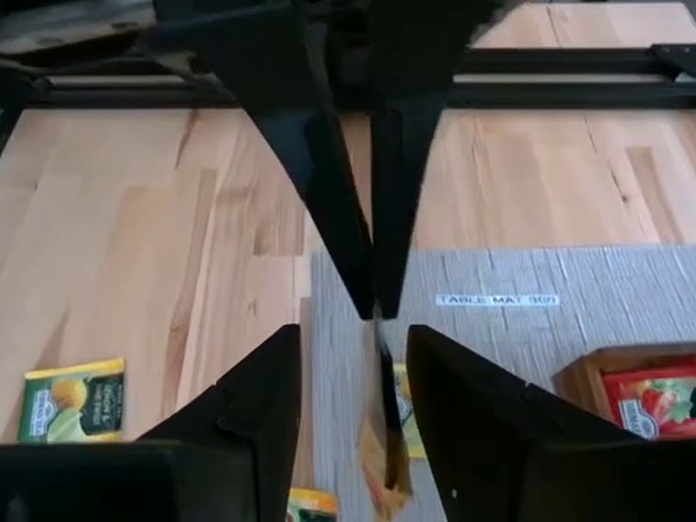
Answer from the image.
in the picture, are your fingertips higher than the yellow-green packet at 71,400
yes
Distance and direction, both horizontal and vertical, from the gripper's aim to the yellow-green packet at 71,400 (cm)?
left 19.4, then down 16.1
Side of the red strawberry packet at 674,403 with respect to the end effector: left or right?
right
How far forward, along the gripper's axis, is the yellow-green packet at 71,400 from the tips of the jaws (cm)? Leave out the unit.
19.0
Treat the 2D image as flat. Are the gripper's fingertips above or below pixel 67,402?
above
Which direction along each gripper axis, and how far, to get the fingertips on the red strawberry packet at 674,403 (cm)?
right 20.1, then down 11.9, then forward 13.3
